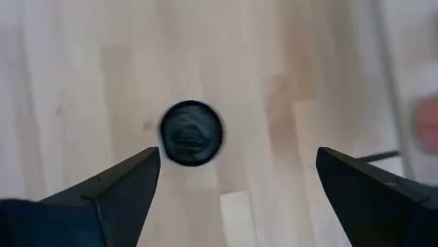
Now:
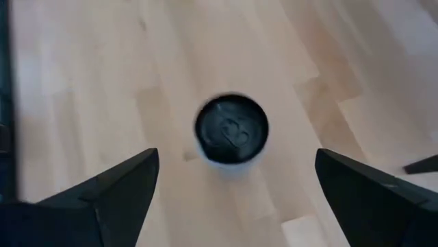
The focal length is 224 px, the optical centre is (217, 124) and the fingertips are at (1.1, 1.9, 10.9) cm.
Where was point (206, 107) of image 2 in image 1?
[173, 112]
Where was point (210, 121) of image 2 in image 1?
[174, 126]
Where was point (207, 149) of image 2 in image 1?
[170, 151]
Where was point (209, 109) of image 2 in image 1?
[174, 114]
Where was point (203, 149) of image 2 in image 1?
[165, 150]
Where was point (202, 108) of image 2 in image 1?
[170, 113]
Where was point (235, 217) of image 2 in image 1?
[182, 185]
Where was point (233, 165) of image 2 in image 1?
[192, 166]
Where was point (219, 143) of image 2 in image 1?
[181, 146]
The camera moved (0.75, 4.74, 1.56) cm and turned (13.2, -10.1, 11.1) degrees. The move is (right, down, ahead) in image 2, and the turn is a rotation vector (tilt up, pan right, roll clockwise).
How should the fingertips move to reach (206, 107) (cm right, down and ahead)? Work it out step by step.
Match in image 1: (173, 112)
Lens distortion: small
With the camera's turn undone = (173, 112) rotated by (-13.2, 10.1, -11.1) degrees = (216, 169)
Disparity in y = 169 − 107 = 62 px
Pixels from centre = 169 − 124 = 45 px
Depth = (focal length × move down − pixels from centre × move ahead) ÷ disparity = (224 × 4.74 − 45 × 1.56) ÷ 62 = (1061.76 − 70.2) ÷ 62 = 991.56 ÷ 62 = 16.0 cm
Right of the camera = (x − centre x) × depth ÷ focal length = (206 − 217) × 16.0 ÷ 224 = -0.8 cm
Down from the camera = (y − centre y) × depth ÷ focal length = (107 − 124) × 16.0 ÷ 224 = -1.2 cm
Offset = (right, down, depth) − fingertips = (-0.8, -1.2, 16.0) − (1.1, 1.9, 10.9) = (-1.9, -3.1, 5.1) cm
Would the fingertips close on that exact spot? no
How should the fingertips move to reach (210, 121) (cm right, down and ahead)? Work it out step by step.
Match in image 1: (174, 126)
Lens distortion: small
With the camera's turn undone = (174, 126) rotated by (-13.2, 10.1, -11.1) degrees = (219, 183)
Disparity in y = 183 − 121 = 62 px
Pixels from centre = 183 − 124 = 59 px
Depth = (focal length × move down − pixels from centre × move ahead) ÷ disparity = (224 × 4.74 − 59 × 1.56) ÷ 62 = (1061.76 − 92.04) ÷ 62 = 969.72 ÷ 62 = 15.6 cm
Right of the camera = (x − centre x) × depth ÷ focal length = (210 − 217) × 15.6 ÷ 224 = -0.5 cm
Down from the camera = (y − centre y) × depth ÷ focal length = (121 − 124) × 15.6 ÷ 224 = -0.2 cm
Offset = (right, down, depth) − fingertips = (-0.5, -0.2, 15.6) − (1.1, 1.9, 10.9) = (-1.6, -2.1, 4.7) cm
Would the fingertips close on that exact spot? no
